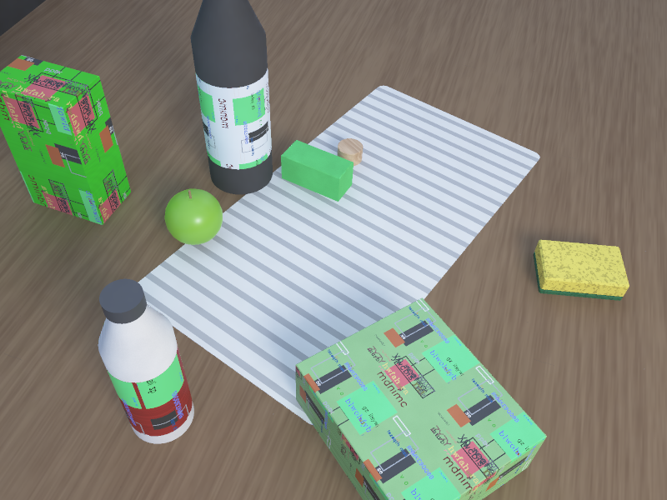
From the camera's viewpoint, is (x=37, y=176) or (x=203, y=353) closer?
(x=203, y=353)

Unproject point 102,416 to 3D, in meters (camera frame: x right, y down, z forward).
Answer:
(-0.207, 0.149, 0.586)

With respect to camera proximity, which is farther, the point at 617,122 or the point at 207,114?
the point at 617,122

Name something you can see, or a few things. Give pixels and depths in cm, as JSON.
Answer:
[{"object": "block", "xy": [317, 170], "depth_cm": 75.6}, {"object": "box", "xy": [415, 412], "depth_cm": 52.9}, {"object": "sponge", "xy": [580, 270], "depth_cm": 68.4}]

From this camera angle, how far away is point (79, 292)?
675 mm

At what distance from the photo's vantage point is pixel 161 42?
3.250 ft

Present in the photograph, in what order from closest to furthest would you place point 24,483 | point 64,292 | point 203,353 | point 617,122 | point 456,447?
1. point 456,447
2. point 24,483
3. point 203,353
4. point 64,292
5. point 617,122

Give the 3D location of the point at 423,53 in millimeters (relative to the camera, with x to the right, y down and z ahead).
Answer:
(137, -299, 995)

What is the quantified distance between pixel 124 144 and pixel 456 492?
0.589 metres

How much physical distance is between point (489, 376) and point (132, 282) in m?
0.301

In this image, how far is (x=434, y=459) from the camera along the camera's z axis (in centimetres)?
50.3

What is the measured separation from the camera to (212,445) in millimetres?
571

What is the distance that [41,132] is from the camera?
2.153 feet

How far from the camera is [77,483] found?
1.788 feet

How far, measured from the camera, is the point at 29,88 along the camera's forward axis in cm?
63.5

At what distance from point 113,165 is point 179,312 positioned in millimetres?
191

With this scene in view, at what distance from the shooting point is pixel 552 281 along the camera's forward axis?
0.677 meters

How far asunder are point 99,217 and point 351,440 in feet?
1.301
